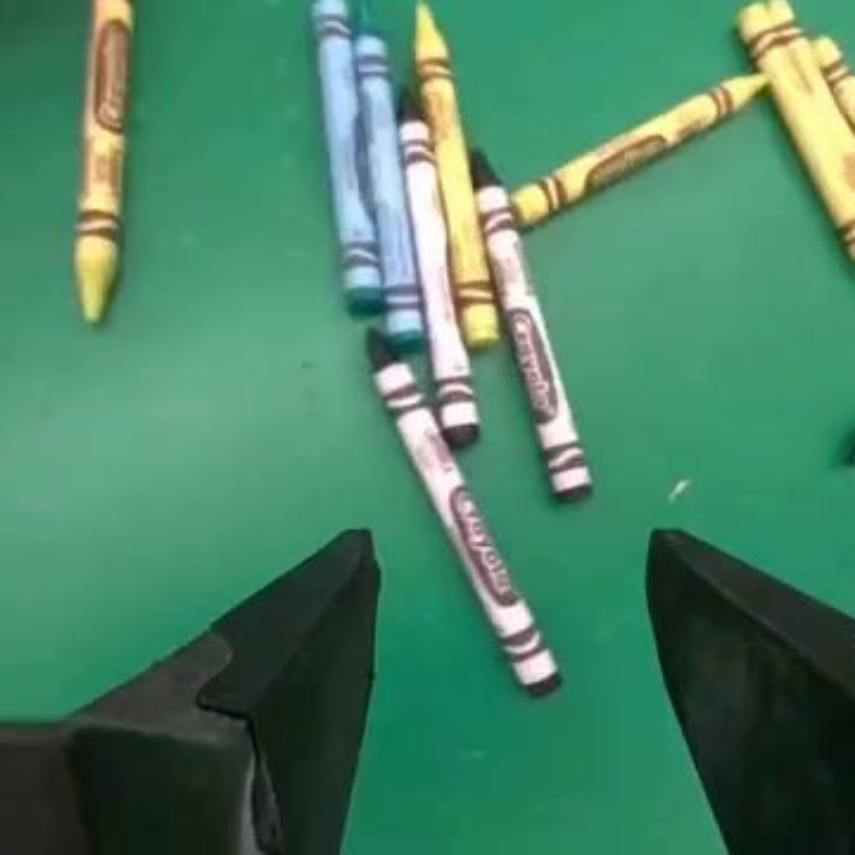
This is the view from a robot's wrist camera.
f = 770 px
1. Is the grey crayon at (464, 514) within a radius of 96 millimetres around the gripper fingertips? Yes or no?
yes
